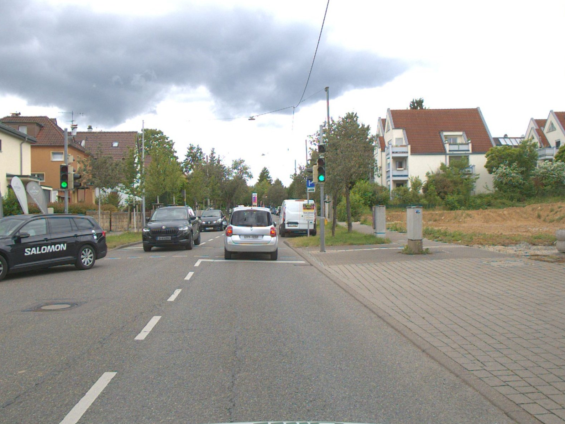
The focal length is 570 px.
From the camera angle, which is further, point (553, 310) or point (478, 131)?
point (478, 131)

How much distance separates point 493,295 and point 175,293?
5.74m

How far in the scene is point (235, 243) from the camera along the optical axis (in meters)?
16.8

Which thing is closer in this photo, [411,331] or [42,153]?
[411,331]

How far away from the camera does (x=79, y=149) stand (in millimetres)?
55231

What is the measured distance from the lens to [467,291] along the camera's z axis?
1058 centimetres

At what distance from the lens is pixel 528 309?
868 cm

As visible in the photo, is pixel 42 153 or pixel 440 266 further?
pixel 42 153

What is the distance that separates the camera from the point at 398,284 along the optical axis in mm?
11909

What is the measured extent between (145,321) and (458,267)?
8.57 metres

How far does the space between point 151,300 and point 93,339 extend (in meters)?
2.95

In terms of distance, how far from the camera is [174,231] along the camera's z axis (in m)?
21.1

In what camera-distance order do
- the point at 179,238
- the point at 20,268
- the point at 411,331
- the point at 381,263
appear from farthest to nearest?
the point at 179,238, the point at 381,263, the point at 20,268, the point at 411,331

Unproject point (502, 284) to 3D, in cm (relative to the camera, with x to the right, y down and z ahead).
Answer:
(429, 135, 1131)

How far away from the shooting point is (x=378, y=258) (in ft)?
56.5

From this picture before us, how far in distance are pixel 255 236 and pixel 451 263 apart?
5.54 metres

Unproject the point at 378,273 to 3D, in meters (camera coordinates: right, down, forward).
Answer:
(2.26, 1.38, 13.62)

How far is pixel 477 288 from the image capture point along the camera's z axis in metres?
11.0

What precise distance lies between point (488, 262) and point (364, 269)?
3217 millimetres

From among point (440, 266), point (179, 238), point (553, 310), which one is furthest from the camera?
point (179, 238)

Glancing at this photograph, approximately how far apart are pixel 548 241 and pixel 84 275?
54.7 ft

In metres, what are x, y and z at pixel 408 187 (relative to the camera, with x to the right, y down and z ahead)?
(15.49, -2.80, 70.92)

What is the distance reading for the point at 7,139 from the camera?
132 feet
